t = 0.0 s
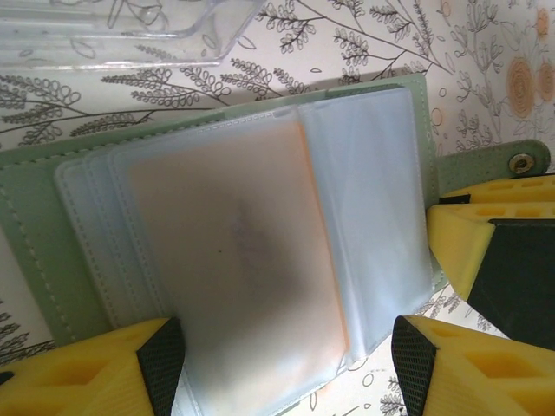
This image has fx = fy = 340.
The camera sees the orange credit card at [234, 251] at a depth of 10.0 centimeters.
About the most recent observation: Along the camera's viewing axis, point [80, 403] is 5.4 centimeters out.
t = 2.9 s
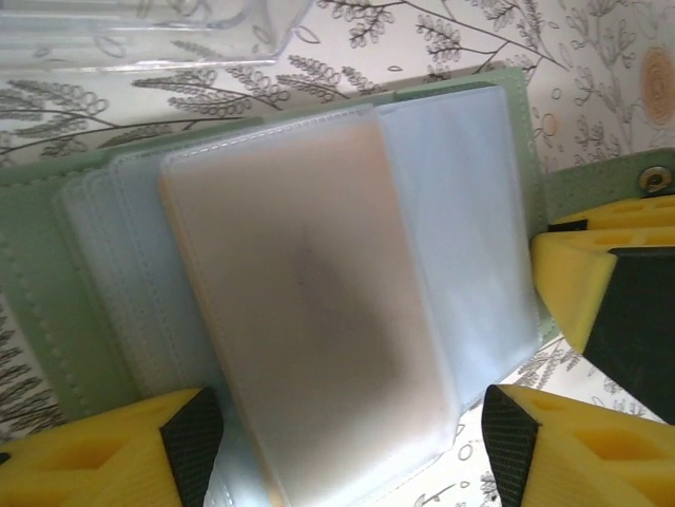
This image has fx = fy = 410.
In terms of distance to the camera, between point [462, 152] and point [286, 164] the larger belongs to point [462, 152].
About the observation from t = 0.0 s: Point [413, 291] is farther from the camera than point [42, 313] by 6.3 centimeters.
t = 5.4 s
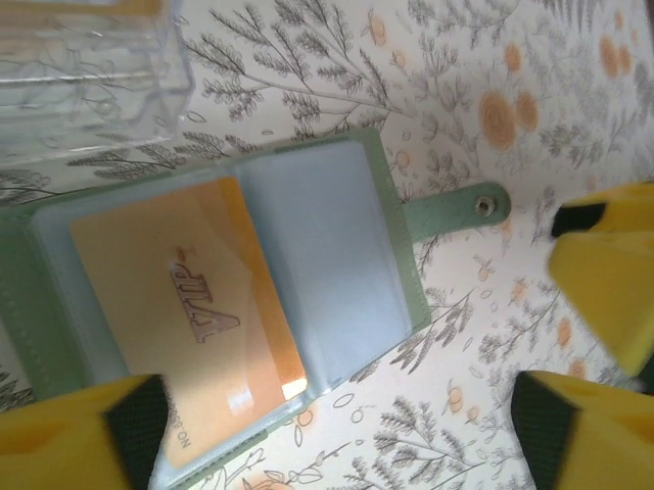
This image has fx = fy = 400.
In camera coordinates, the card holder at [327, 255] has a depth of 16.8 centimeters.
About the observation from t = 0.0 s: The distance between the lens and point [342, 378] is 13.9 centimeters.
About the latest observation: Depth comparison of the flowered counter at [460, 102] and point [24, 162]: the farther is the flowered counter at [460, 102].
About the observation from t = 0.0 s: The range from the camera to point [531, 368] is 6.2 centimeters.
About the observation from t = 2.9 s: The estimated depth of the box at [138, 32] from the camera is 8.7 centimeters.
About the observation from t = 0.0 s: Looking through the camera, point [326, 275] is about 11.8 centimeters away.
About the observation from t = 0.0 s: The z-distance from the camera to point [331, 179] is 11.6 centimeters.
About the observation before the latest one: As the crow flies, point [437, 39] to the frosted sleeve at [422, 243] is 6.7 centimeters.
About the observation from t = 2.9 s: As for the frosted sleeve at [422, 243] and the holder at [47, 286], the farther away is the frosted sleeve.
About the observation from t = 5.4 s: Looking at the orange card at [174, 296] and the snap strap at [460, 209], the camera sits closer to the orange card.
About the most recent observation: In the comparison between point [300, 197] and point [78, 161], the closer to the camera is point [78, 161].
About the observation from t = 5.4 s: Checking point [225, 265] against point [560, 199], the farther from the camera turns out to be point [560, 199].
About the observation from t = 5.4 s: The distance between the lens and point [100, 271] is 12.3 centimeters.
